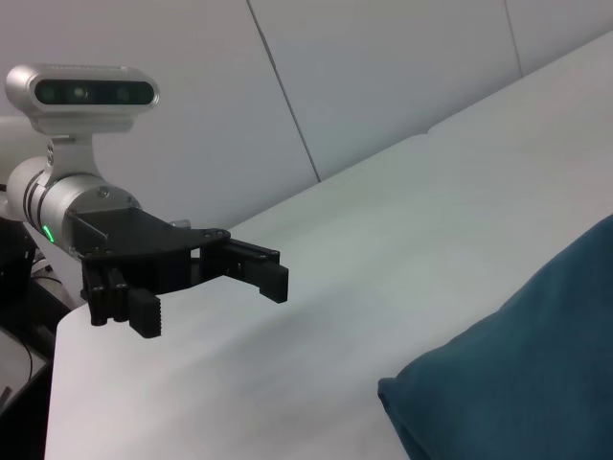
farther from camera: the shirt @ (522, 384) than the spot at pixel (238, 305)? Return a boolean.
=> False
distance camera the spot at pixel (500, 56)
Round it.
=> Estimated at 94 cm.
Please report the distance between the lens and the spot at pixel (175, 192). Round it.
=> It's about 84 cm away.
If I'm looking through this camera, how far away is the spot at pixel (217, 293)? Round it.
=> Maybe 68 cm.
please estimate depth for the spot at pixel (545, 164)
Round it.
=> I'd say 64 cm.
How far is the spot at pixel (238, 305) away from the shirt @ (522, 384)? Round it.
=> I'd say 34 cm.
